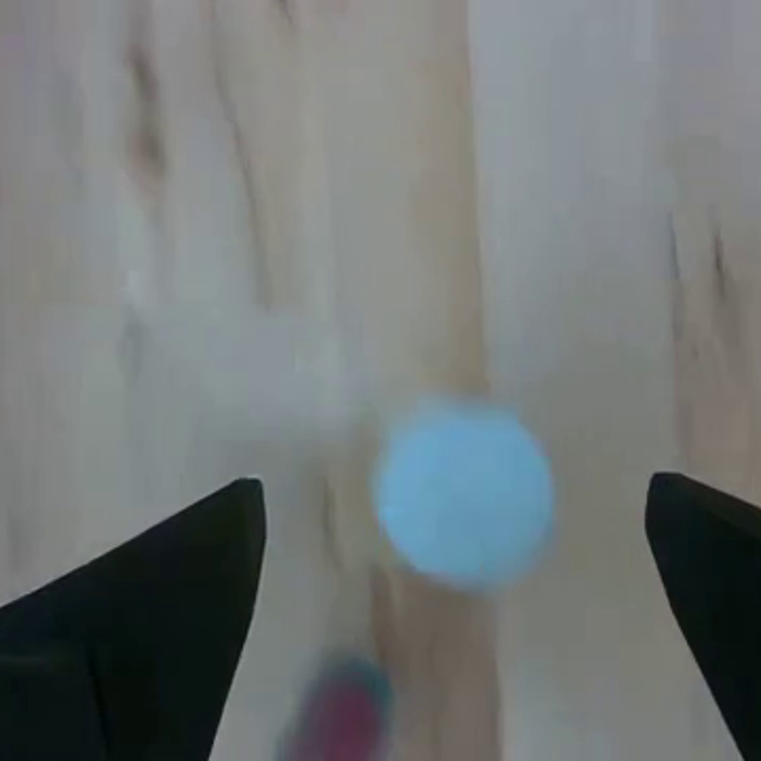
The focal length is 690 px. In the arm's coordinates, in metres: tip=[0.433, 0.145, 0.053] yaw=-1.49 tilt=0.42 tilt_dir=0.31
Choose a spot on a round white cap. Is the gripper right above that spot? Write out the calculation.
Round white cap: at (461, 493)
Where the gripper would land: (452, 507)
Gap right in the picture ~ 0.001 m
Gap up in the picture ~ 0.003 m
Picture right, in the arm's axes = (cos(yaw), sin(yaw)) = (cos(-1.49), sin(-1.49)) = (0.081, -0.997)
Picture up, in the arm's axes = (-sin(yaw), cos(yaw)) = (0.997, 0.081)
Move = gap right * picture right + gap up * picture up = 0.001 * (0.081, -0.997) + 0.003 * (0.997, 0.081) = (0.003, -0.001) m
New position = tip + move = (0.433, 0.145) + (0.003, -0.001) = (0.436, 0.144) m
Length of the move = sqrt(0.003**2 + (-0.001)**2) = 0.003 m
Lined up (within 0.02 m)? 0.003 < 0.02, so yes
